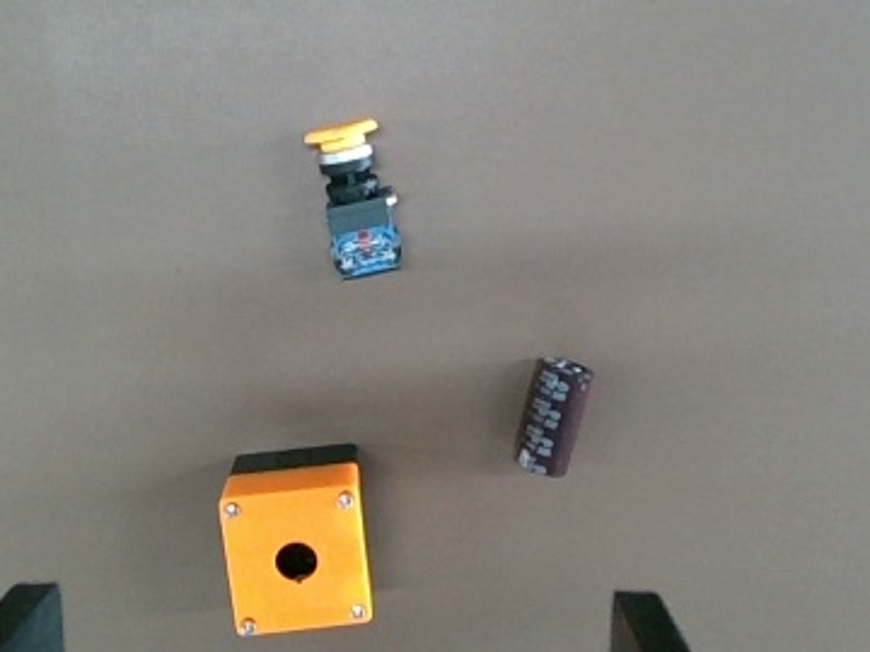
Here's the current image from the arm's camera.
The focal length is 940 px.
Which side of the black cylinder at pixel column 552, row 418 do I put my fingers on to slide it closer to the gripper, right or left, in the camera view? -> Right.
If the photo were cut along a vertical line running between the yellow-capped button at pixel column 356, row 204 and the black cylinder at pixel column 552, row 418, which piece would hold the black cylinder at pixel column 552, row 418, the right or left one? -> Right.
